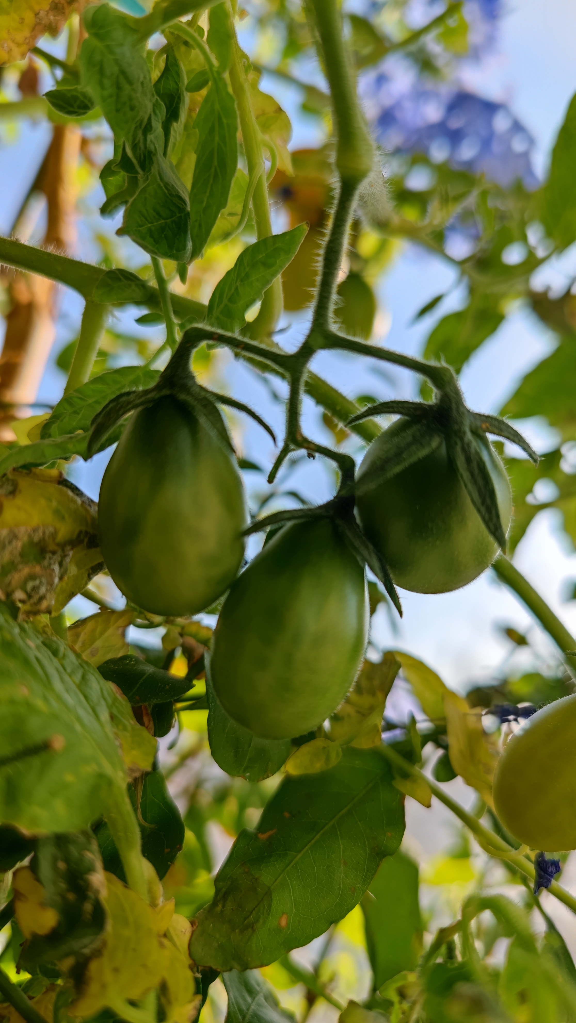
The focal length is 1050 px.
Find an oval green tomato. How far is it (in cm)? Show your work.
Pixel: (170, 511)
Endpoints: (166, 397), (176, 614)
Size in the image = √((176 − 166)² + (614 − 397)²) = 217 px
True size ≈ 4.6 cm
Distance from the camera = focal length × true size / size in the image = 1050 × 4.6 / 217 = 22.3 cm
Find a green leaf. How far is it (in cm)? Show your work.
Pixel: (300, 864)
Endpoints: (204, 965), (389, 766)
Size in the image = √((389 − 204)² + (965 − 766)²) = 272 px
True size ≈ 6.9 cm
Distance from the camera = focal length × true size / size in the image = 1050 × 6.9 / 272 = 26.6 cm
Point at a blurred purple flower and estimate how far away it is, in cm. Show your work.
Pixel: (449, 126)
Endpoints: (361, 89), (537, 179)
Size in the image = √((537 − 361)² + (179 − 89)²) = 198 px
True size ≈ 10.8 cm
Distance from the camera = focal length × true size / size in the image = 1050 × 10.8 / 198 = 57.3 cm
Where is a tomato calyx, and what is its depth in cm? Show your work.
Pixel: (456, 443)
Endpoints: (362, 410), (536, 461)
Size in the image = √((536 − 362)² + (461 − 410)²) = 181 px
True size ≈ 3.8 cm
Distance from the camera = focal length × true size / size in the image = 1050 × 3.8 / 181 = 22.0 cm
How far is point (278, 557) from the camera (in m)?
0.22
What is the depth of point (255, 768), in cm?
26.8
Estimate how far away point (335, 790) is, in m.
0.28
